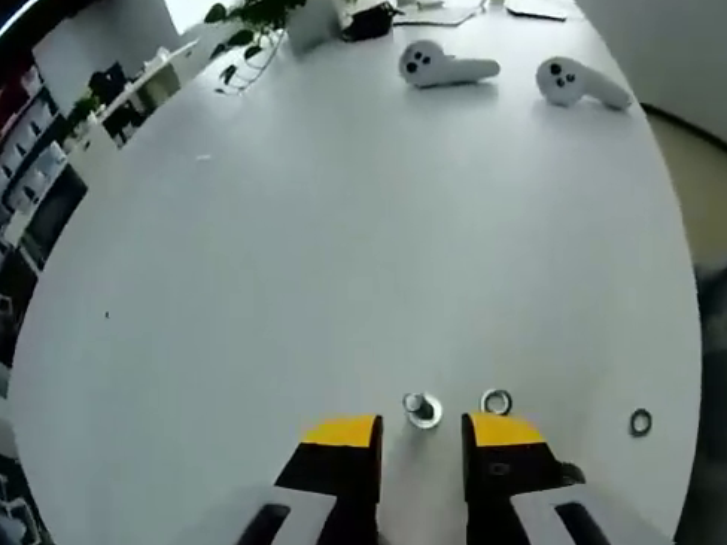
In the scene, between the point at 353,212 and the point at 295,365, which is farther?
the point at 353,212

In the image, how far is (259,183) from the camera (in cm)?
33.0

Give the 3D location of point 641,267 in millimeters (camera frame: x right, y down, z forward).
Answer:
(212, -5, 174)

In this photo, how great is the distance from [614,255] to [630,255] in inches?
0.67

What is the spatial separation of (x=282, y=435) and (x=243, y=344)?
77 millimetres

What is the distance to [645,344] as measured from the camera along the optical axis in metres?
0.148

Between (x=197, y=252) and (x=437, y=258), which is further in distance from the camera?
(x=197, y=252)

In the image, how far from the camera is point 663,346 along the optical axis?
0.463ft

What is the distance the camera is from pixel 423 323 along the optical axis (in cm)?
20.3

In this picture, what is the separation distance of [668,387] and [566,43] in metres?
0.641

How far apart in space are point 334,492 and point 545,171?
28.9 cm

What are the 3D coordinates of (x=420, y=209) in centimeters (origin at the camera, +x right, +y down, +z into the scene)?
(4.6, -5.2, 25.3)

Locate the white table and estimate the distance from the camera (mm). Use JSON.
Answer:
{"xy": [367, 240], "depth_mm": 250}

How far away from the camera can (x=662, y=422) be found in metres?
0.118

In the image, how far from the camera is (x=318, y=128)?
361 mm

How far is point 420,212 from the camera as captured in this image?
0.251m

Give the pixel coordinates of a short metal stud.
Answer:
(423,408)

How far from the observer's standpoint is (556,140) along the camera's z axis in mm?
261

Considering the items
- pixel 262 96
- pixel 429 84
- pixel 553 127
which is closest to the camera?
pixel 553 127
